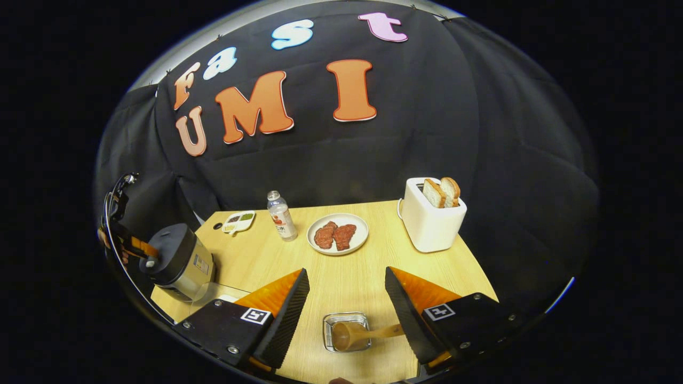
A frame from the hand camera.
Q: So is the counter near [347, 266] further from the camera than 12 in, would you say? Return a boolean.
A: True
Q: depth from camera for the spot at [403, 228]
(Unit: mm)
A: 537
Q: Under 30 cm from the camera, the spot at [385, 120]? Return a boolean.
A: False
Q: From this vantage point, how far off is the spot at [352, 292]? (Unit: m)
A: 0.345
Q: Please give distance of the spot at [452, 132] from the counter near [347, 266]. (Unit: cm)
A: 70.8
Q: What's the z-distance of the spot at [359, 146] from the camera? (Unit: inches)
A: 25.5
